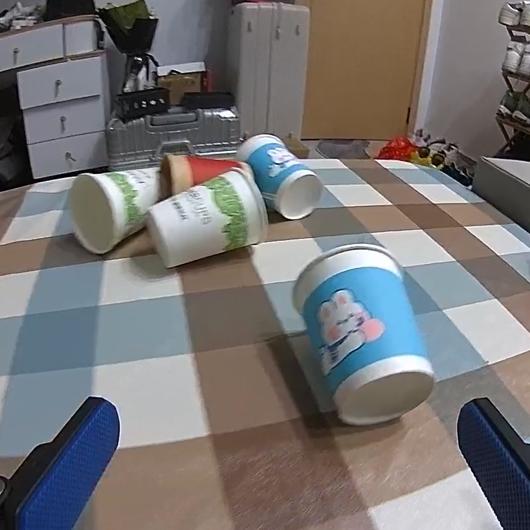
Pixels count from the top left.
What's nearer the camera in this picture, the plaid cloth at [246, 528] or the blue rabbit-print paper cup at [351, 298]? plaid cloth
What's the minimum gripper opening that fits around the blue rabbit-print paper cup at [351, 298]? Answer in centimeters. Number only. 5.5
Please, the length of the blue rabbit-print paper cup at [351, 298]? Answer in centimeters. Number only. 9.9
